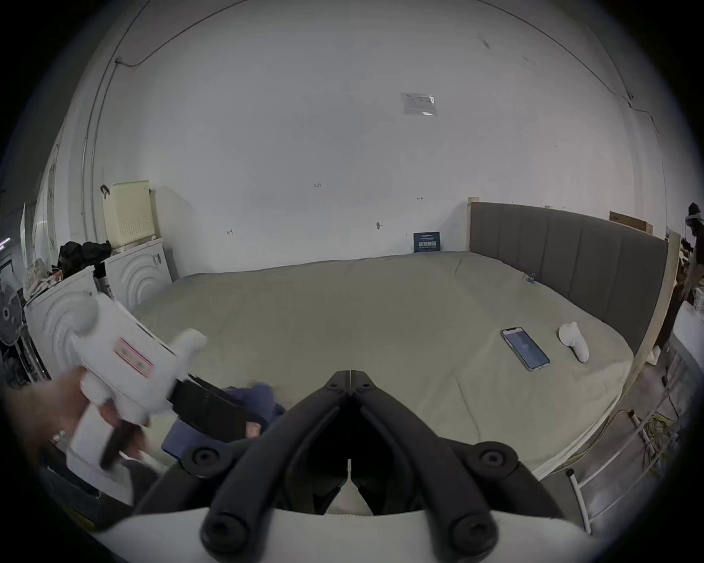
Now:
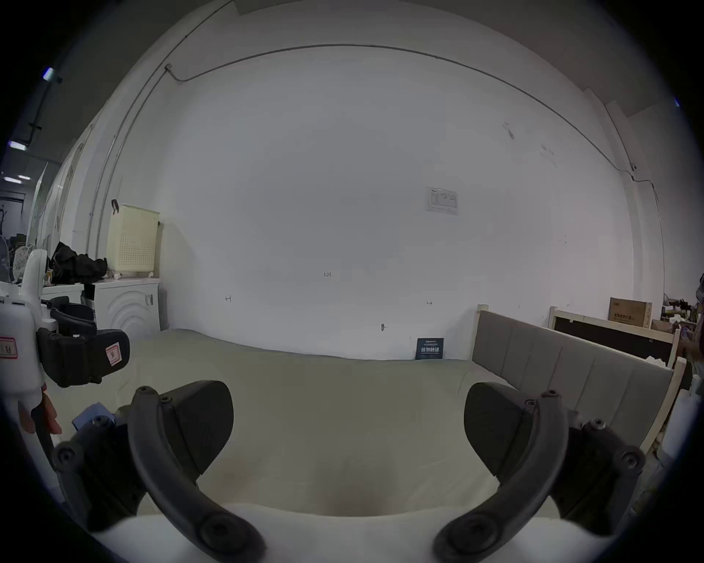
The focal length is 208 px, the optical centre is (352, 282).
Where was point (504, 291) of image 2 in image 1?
[494, 186]
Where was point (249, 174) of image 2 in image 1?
[225, 117]
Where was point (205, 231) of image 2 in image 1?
[195, 180]
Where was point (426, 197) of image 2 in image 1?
[402, 102]
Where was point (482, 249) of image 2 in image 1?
[466, 145]
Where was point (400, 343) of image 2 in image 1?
[397, 239]
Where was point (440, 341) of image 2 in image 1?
[436, 235]
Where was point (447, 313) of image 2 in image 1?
[438, 207]
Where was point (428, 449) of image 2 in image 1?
[428, 312]
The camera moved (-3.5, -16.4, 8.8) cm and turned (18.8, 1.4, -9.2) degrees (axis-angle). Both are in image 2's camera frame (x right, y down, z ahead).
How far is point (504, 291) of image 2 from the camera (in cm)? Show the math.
Match in image 1: (494, 186)
Lens distortion: too large to triangulate
Depth: about 119.2 cm
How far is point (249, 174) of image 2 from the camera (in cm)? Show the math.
Match in image 1: (225, 117)
Lens distortion: too large to triangulate
Depth: about 115.3 cm
